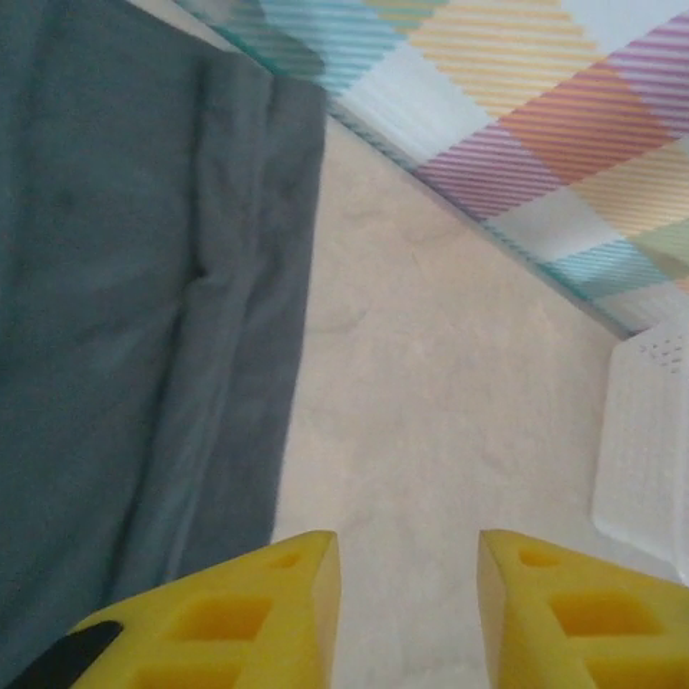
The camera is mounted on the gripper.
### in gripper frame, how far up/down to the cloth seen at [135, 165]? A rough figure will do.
Up 0.03 m

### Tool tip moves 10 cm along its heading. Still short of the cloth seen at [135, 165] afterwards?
Yes

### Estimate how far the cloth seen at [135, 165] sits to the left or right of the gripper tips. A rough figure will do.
Left 0.15 m

